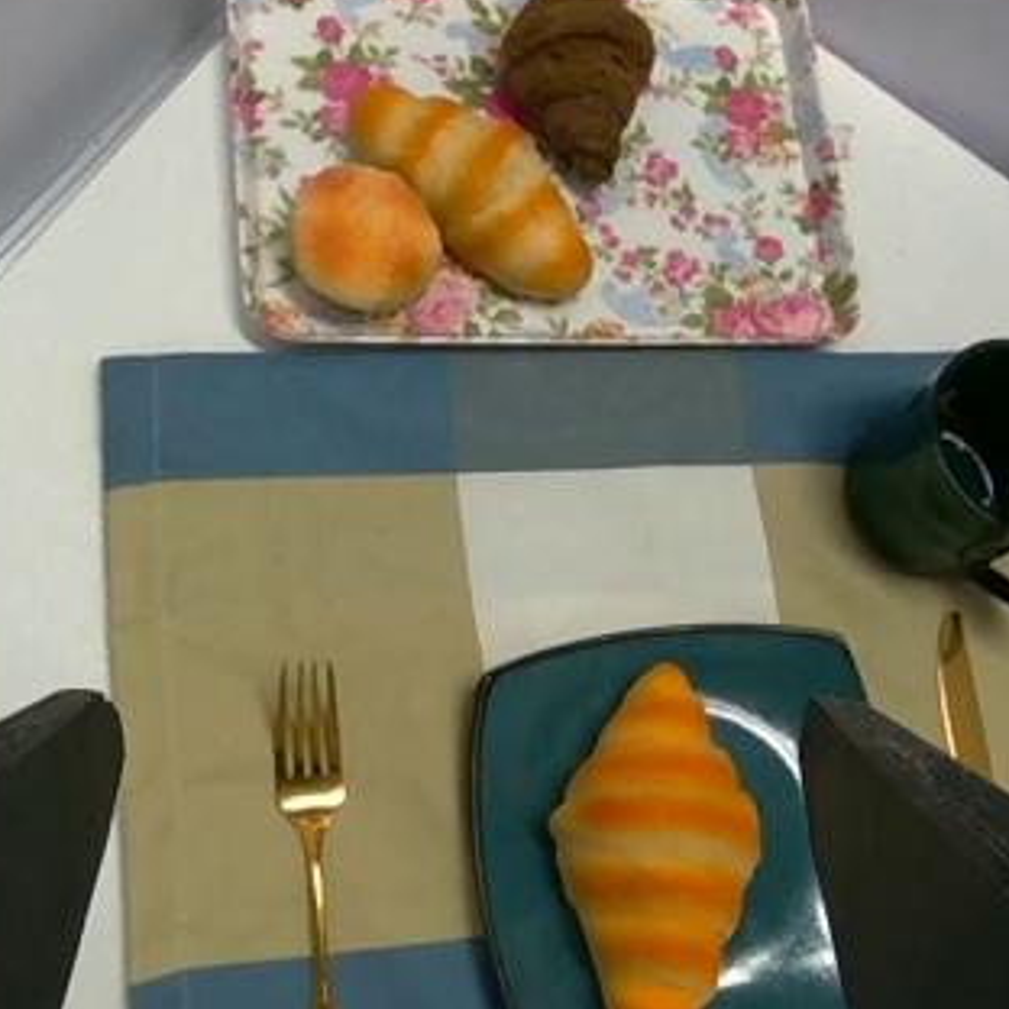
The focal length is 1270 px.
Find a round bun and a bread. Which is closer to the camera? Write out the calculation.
Round bun: at (370, 250), depth ≈ 54.1 cm
Bread: at (658, 823), depth ≈ 48.1 cm
Depths: 48.1 < 54.1
Closer to the camera: bread
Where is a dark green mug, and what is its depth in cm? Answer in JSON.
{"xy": [987, 460], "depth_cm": 60.3}
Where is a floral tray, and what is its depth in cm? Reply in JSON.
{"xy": [713, 231], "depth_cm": 62.3}
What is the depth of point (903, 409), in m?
0.62
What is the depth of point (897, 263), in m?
0.65
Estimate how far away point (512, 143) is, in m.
0.57
